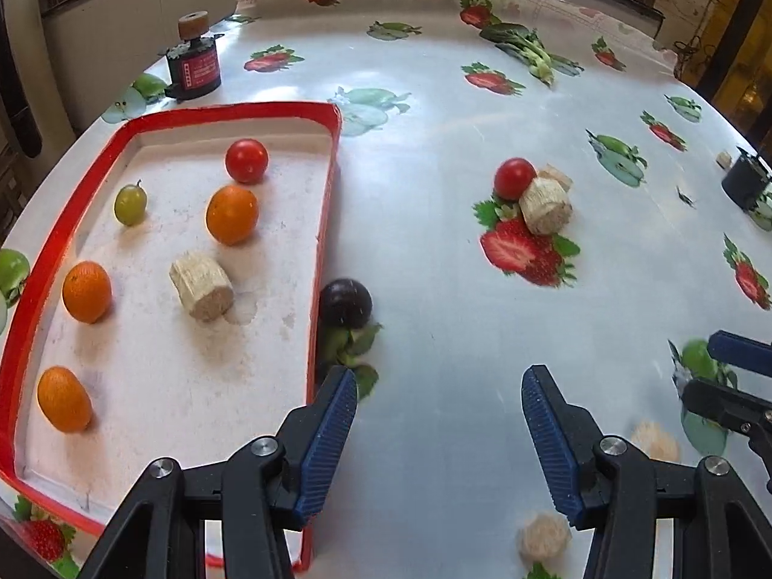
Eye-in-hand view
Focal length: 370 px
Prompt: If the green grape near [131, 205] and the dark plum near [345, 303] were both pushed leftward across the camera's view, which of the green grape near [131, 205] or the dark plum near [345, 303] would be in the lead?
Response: the green grape

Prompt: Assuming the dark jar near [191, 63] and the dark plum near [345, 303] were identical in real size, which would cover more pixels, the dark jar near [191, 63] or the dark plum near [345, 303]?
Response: the dark plum

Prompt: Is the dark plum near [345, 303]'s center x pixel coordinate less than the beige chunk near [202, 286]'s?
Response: no

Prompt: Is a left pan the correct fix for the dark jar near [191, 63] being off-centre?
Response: yes

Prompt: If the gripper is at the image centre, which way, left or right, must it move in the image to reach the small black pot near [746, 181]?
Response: right

